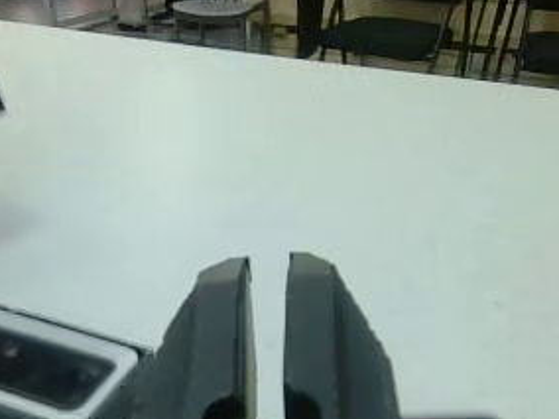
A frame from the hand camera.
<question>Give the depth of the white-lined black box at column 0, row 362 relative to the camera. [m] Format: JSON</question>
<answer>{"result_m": 0.214}</answer>
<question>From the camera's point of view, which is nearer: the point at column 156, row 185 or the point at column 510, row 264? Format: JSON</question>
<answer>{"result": "point at column 510, row 264"}</answer>
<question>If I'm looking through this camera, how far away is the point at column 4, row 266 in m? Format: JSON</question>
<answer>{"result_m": 0.313}</answer>
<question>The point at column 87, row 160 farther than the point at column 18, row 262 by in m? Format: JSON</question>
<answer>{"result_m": 0.135}</answer>
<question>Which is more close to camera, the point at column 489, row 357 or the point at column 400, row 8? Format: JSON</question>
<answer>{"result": "point at column 489, row 357"}</answer>
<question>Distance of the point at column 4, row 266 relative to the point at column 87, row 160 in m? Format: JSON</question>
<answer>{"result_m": 0.155}</answer>
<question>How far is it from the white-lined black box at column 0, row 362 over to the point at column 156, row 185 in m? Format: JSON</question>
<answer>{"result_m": 0.217}</answer>
